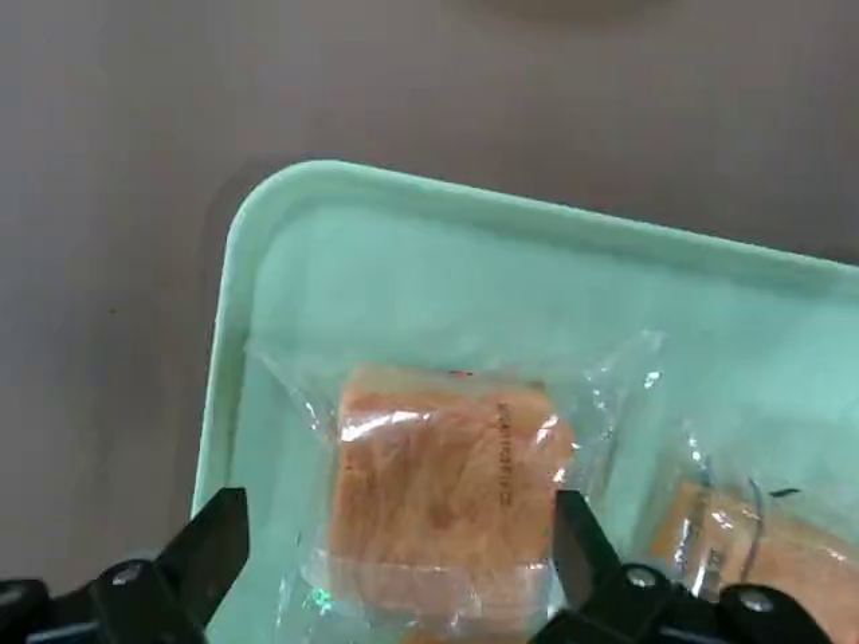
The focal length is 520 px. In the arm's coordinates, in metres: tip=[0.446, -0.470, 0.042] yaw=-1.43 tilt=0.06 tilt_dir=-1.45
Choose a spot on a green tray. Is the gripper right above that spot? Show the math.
Green tray: at (359, 260)
Where the gripper would land: (404, 498)
Gap right in the picture ≈ -0.015 m
Gap up in the picture ≈ 0.071 m
Picture right, in the arm's axes = (cos(yaw), sin(yaw)) = (cos(-1.43), sin(-1.43)) = (0.140, -0.990)
Picture up, in the arm's axes = (-sin(yaw), cos(yaw)) = (0.990, 0.140)
Move = gap right × picture right + gap up × picture up = -0.015 × (0.140, -0.990) + 0.071 × (0.990, 0.140) = (0.068, 0.025) m
Goal = tip + move = (0.446, -0.470) + (0.068, 0.025) = (0.514, -0.445) m
Length of the move = √(0.068² + 0.025²) = 0.072 m
Lined up (within 0.02 m)? 0.072 ≥ 0.02, so no
